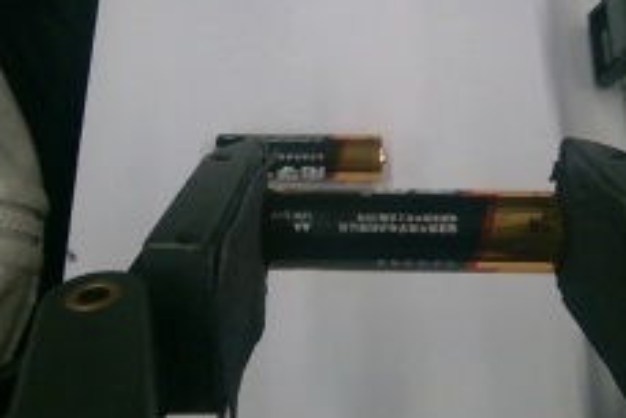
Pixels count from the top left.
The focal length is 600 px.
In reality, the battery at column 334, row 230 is 1.1 centimetres wide.
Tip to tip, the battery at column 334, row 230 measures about 4.2 centimetres.
